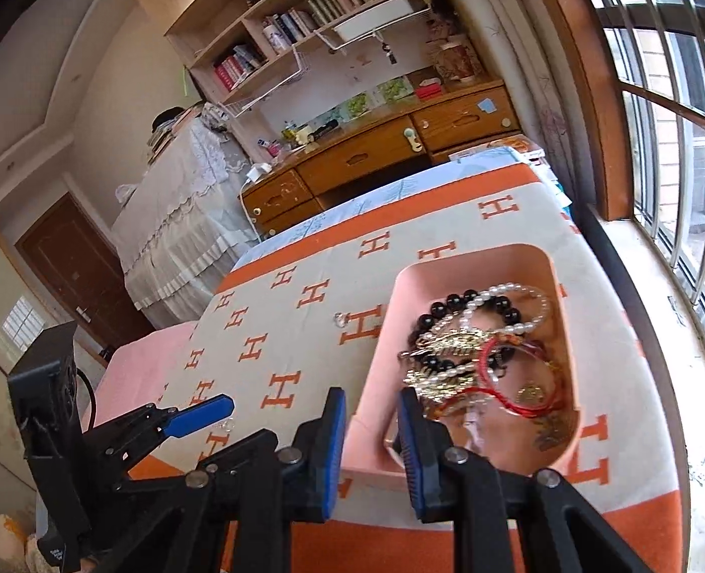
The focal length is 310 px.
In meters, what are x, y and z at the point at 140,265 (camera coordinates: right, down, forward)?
(-1.540, -0.187, 1.841)

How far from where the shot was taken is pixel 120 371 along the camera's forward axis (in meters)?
1.254

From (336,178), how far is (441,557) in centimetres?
119.0

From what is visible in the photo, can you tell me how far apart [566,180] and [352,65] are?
1.121 meters

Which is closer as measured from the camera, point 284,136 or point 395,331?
point 395,331

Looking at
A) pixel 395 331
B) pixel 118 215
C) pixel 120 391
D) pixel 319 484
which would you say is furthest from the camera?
pixel 118 215

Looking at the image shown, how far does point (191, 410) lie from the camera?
0.190m

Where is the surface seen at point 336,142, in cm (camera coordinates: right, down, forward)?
(-6.4, -53.3, 105.0)

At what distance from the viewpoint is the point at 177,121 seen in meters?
1.306

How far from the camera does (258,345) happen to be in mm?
397

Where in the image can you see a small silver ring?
(340,320)

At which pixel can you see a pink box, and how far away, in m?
(385, 372), 0.212 m

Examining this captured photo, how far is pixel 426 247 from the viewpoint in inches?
14.10

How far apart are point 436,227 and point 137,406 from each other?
110.0 cm

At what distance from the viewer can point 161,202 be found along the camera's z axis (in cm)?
153.1

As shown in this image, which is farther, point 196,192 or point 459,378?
point 196,192

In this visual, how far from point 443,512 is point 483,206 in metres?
0.372

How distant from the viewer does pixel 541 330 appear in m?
0.187

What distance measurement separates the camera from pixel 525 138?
2.302ft
